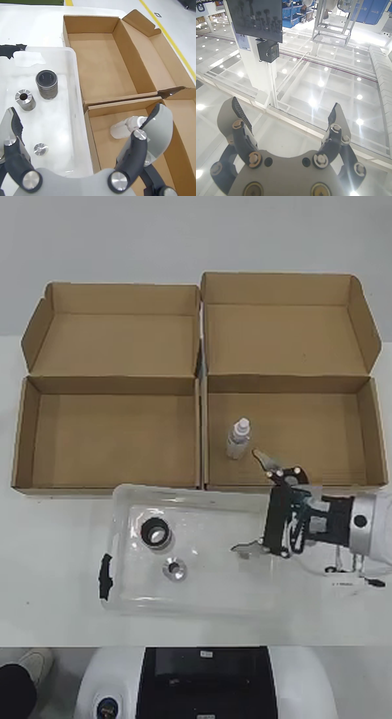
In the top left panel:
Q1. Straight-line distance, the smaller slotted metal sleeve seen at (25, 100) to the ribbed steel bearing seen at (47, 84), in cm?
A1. around 6.1cm

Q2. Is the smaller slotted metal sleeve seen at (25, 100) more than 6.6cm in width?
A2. no

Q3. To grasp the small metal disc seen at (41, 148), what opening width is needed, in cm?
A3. around 2.8cm

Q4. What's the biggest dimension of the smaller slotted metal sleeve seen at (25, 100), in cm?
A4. around 5.6cm

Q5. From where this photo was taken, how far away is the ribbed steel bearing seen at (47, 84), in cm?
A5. around 27.4cm

